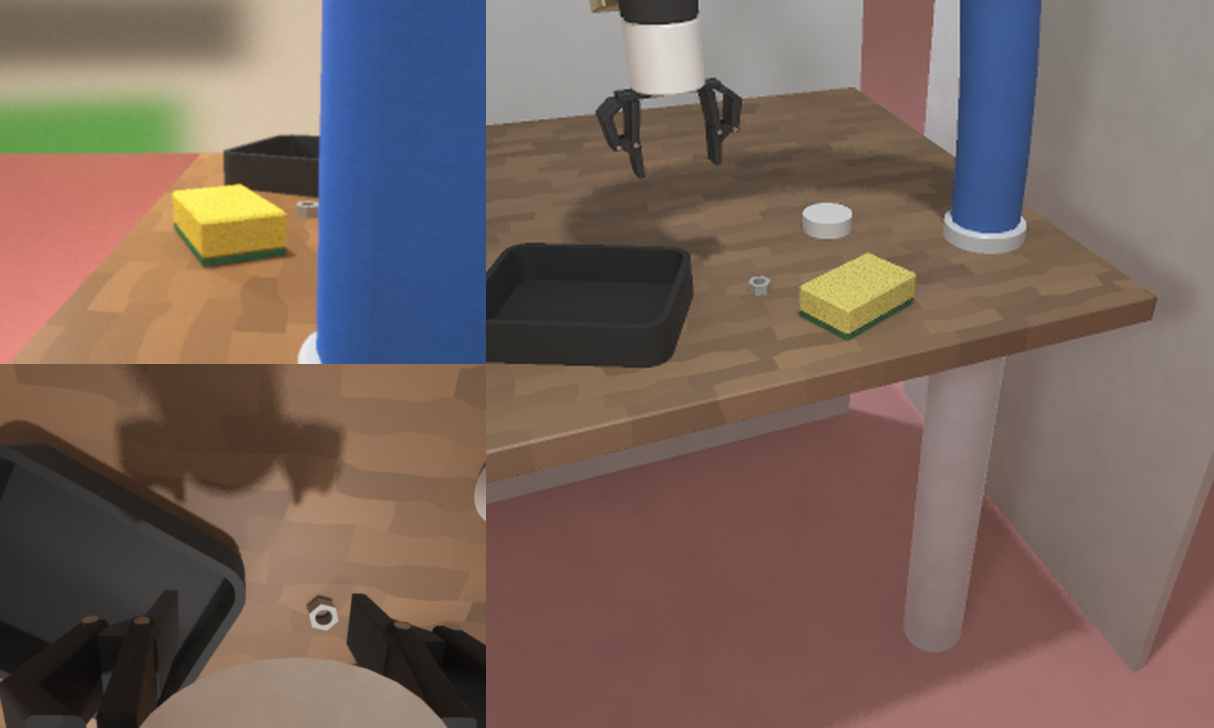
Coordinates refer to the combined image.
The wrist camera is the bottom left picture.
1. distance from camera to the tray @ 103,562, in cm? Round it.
Roughly 25 cm from the viewpoint.
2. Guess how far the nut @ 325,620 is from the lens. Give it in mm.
About 260 mm from the camera.
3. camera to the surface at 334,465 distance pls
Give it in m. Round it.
Close to 0.23 m.
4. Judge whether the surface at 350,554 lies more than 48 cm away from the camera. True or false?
false
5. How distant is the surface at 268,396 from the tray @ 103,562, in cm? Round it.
~16 cm
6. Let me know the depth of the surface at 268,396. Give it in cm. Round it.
I'd estimate 22 cm.
